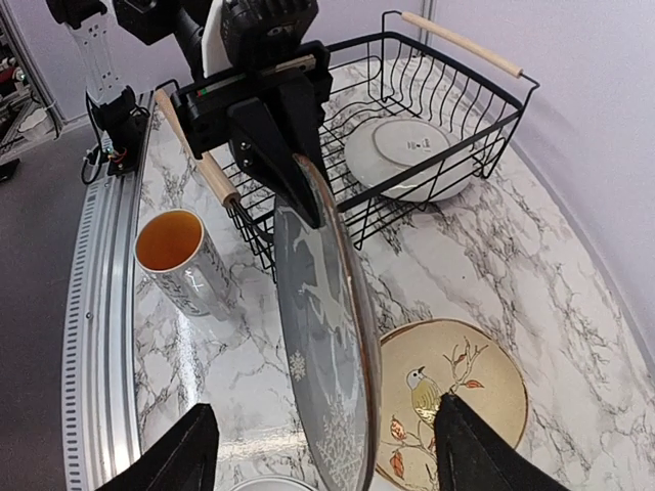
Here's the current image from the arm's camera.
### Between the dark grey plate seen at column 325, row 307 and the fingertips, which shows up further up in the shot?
the dark grey plate seen at column 325, row 307

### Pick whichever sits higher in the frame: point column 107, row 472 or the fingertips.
the fingertips

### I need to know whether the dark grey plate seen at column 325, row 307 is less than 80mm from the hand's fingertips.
no

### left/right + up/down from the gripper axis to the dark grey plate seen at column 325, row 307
2mm to the right, then 43mm down

